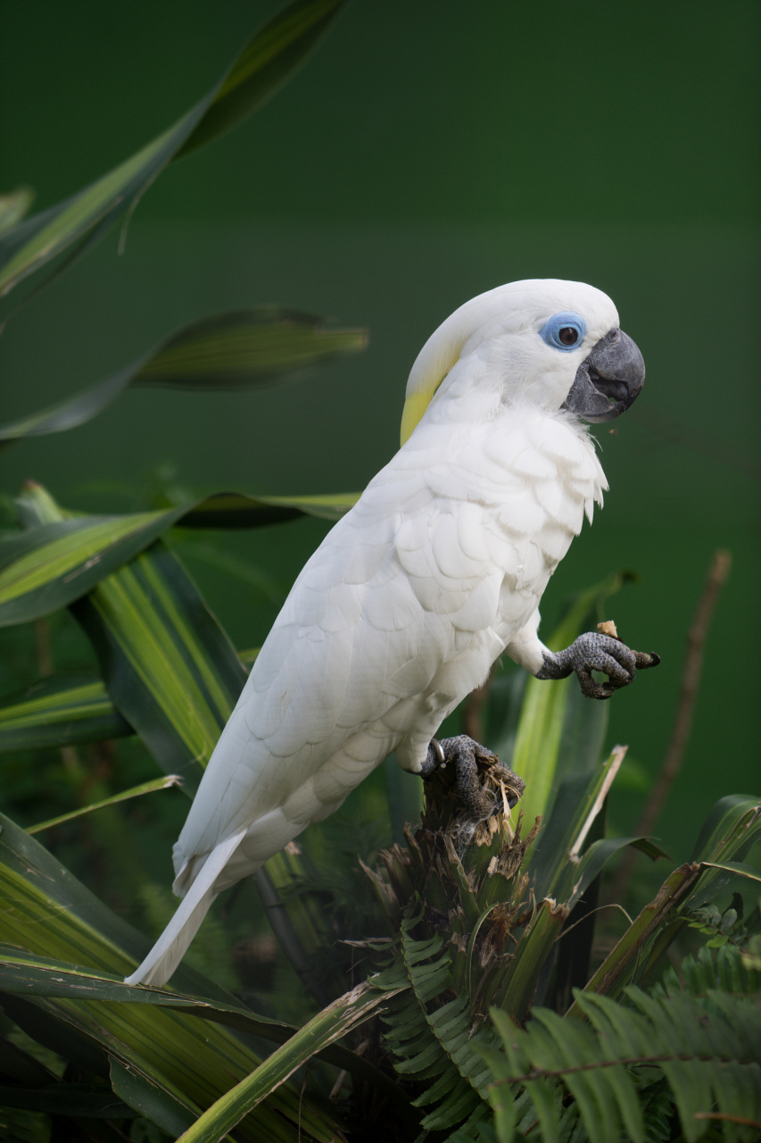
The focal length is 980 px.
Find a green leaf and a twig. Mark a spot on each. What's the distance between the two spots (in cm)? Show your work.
Green leaf: at (169, 664), depth ≈ 45.5 cm
Twig: at (683, 710), depth ≈ 66.3 cm
Difference in the image plane ≈ 30.7 cm
Depth difference = 66.3 - 45.5 = 20.8 cm
Distance = √(difference in the image plane² + depth difference²) = √(30.7² + 20.8²) = 37.1 cm
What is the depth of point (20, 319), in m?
0.829
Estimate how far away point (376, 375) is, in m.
0.801
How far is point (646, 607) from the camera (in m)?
0.809
